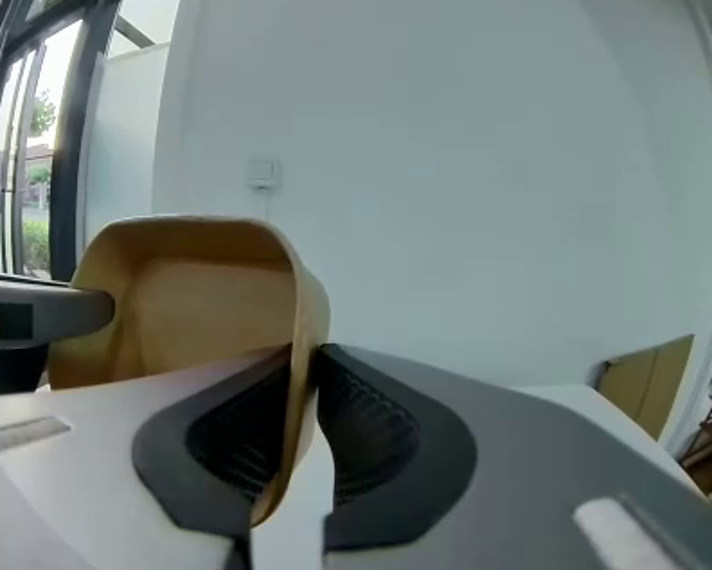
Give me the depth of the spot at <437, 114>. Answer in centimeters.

58.0cm

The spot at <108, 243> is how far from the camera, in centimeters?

13.0cm

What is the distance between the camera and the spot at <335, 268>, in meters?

0.687m

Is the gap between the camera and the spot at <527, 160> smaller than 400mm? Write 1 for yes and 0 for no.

0

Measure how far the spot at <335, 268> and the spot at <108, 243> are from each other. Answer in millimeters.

567mm

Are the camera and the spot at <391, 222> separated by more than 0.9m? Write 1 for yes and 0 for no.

0

